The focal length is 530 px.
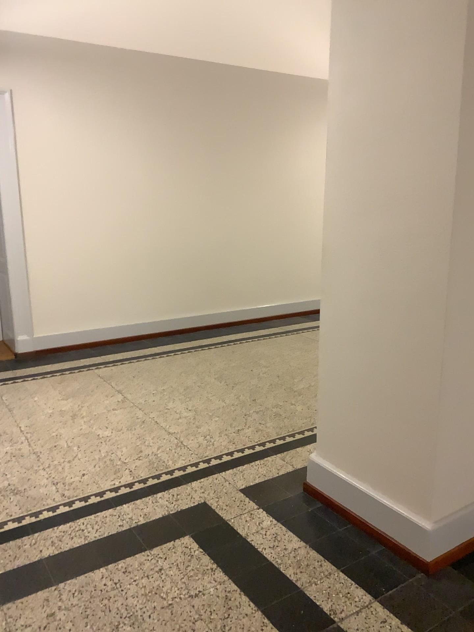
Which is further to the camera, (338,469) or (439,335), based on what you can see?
(338,469)

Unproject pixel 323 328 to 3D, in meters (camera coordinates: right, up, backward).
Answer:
(0.42, -0.09, -2.55)

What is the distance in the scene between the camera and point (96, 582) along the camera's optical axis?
2100 mm

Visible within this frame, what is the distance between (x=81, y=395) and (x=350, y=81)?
3037 millimetres

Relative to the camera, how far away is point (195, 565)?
2.20 m

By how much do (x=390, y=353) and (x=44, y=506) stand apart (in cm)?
184

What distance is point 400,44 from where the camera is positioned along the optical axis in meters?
2.01

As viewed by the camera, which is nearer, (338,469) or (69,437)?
(338,469)

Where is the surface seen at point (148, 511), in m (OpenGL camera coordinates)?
(-0.43, -1.00, -2.60)

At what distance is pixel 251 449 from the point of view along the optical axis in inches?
128

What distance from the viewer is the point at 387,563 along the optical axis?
7.27 ft

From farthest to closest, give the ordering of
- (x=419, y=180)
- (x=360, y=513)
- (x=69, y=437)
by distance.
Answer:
(x=69, y=437) → (x=360, y=513) → (x=419, y=180)

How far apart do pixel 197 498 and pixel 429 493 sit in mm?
1149

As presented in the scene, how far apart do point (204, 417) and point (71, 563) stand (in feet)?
5.33

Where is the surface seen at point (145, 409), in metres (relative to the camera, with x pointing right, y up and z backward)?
(-0.66, -0.74, -3.87)

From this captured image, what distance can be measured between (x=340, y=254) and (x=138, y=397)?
2312mm

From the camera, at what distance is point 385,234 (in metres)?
2.18

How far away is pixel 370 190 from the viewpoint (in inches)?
87.7

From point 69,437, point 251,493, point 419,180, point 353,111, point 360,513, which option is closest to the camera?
point 419,180

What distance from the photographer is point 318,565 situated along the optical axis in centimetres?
220

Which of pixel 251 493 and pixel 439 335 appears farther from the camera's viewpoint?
pixel 251 493

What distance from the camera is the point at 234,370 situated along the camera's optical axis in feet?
15.7

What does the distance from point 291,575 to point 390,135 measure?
5.96 feet
